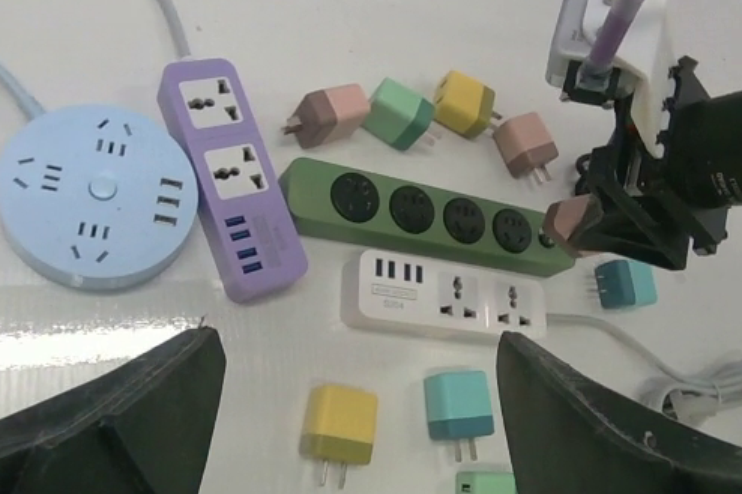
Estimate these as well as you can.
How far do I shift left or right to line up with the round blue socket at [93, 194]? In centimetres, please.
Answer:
Looks like 16.0 cm to the left.
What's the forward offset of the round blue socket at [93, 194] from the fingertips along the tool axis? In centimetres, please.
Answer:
16.2 cm forward.
